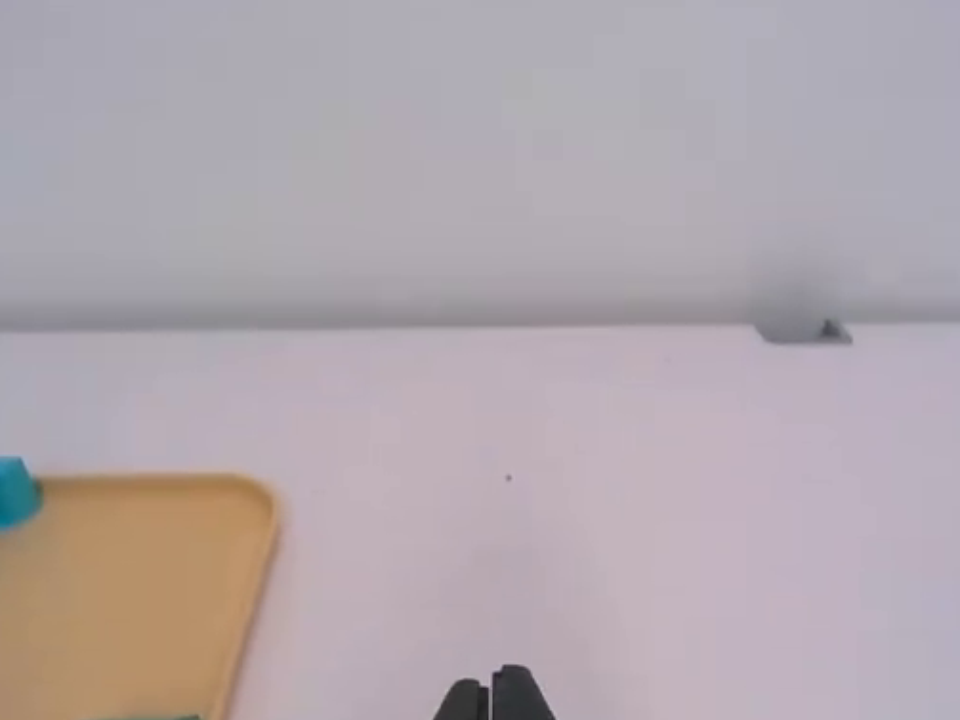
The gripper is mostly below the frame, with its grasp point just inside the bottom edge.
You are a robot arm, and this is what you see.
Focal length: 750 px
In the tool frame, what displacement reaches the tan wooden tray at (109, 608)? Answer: 0.170 meters to the left; 0.140 meters down; 0.195 meters forward
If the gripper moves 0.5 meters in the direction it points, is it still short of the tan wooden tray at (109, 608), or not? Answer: no
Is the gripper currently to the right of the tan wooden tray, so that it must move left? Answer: yes
